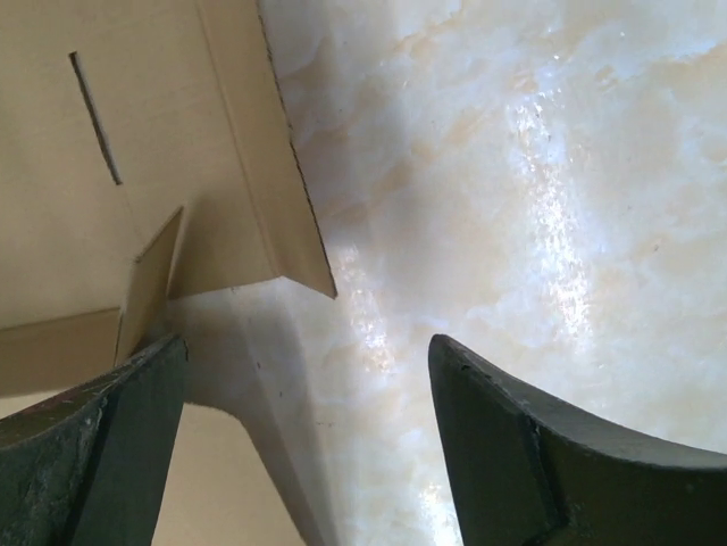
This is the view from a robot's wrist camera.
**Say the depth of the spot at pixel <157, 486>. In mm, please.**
About 114 millimetres.

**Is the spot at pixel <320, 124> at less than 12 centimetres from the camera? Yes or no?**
No.

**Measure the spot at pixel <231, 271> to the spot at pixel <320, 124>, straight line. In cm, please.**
About 8.1 centimetres.

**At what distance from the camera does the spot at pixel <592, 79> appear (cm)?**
About 19.4 centimetres.

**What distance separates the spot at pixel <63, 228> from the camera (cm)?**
About 23.6 centimetres.

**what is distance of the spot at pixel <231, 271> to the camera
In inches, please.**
About 9.2 inches.

